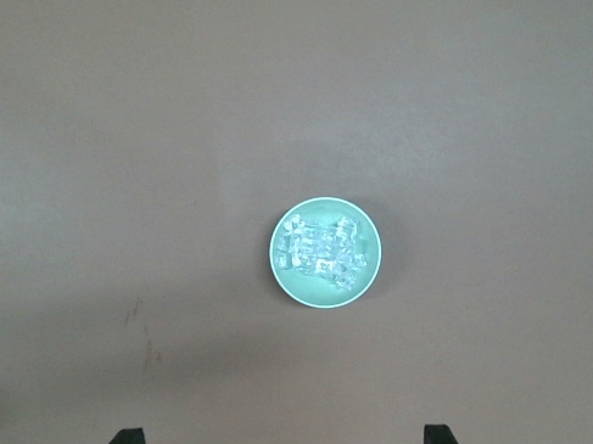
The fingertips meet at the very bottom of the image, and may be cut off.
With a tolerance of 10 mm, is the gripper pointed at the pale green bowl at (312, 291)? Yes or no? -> no
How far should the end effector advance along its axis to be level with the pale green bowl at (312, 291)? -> 0.433 m.
